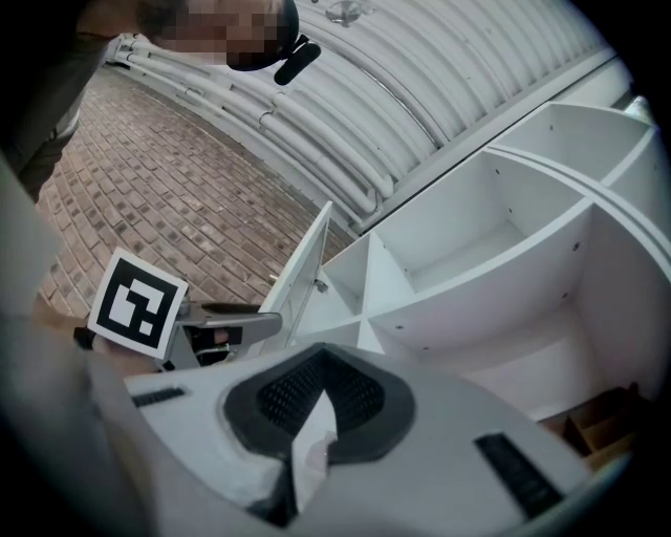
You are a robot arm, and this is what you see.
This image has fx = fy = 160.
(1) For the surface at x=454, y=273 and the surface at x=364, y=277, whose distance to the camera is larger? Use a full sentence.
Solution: Between the surface at x=454, y=273 and the surface at x=364, y=277, the greater distance from the camera belongs to the surface at x=364, y=277.
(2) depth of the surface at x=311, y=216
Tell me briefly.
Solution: The depth at the surface at x=311, y=216 is 1025 mm.
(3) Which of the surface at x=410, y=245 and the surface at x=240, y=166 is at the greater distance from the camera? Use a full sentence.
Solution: Comparing the surface at x=410, y=245 with the surface at x=240, y=166, the object at greater depth is the surface at x=240, y=166.
